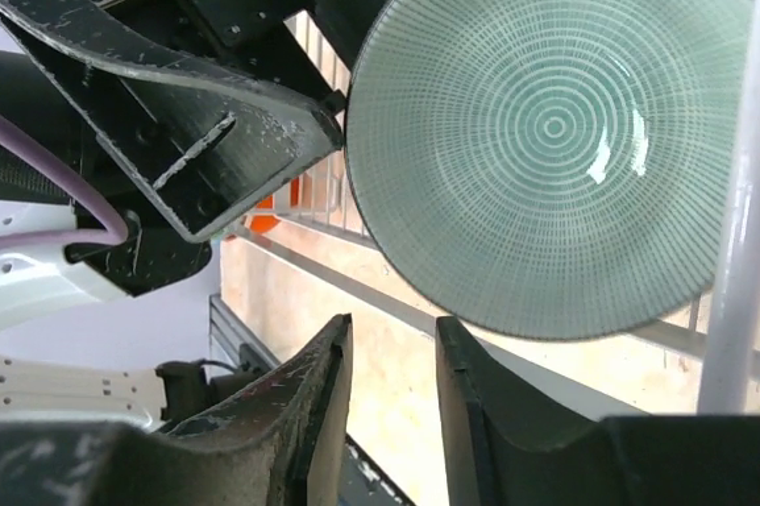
Say whether the arm needs to shift left or right to align with the green-patterned bowl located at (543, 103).
Right

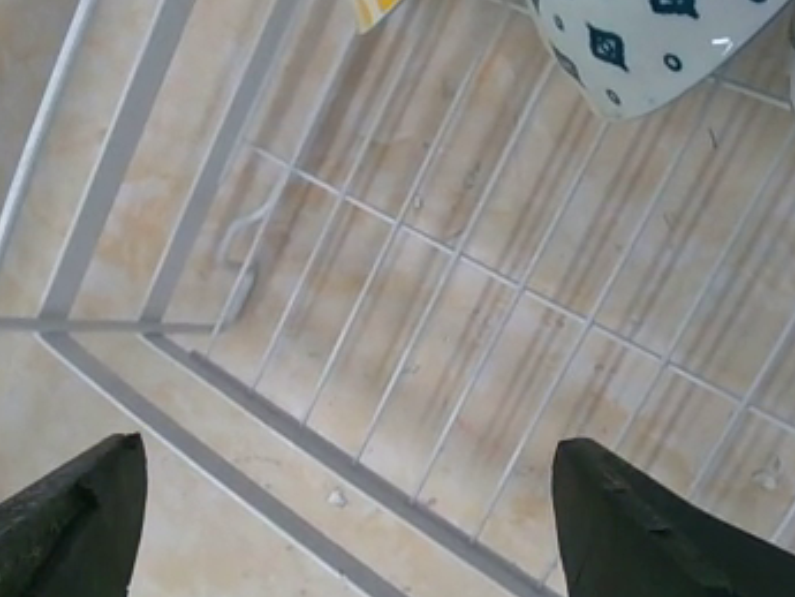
Say whether the arm needs to shift left or right to align with the dish rack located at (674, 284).
Right

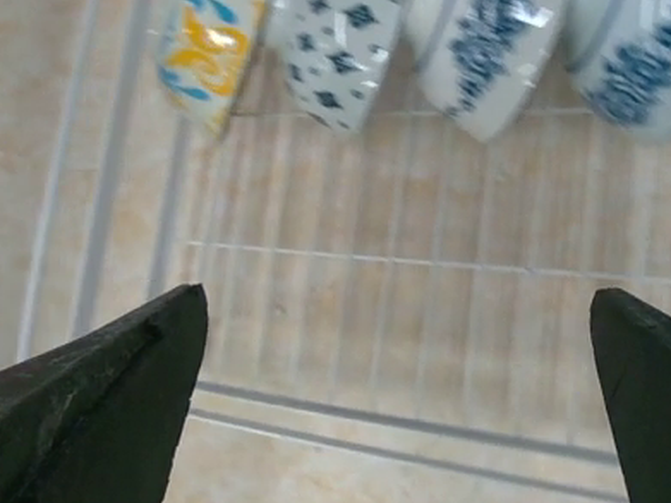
Say whether the arm needs to shift left or right to align with the yellow-flowered bowl located at (215, 19).
Left

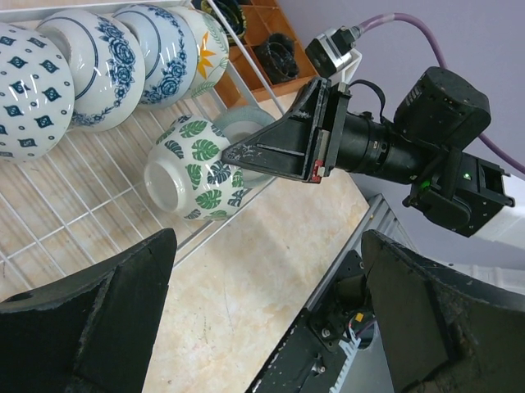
Say whether the arm needs to shift left or right to align with the dish rack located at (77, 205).
Left

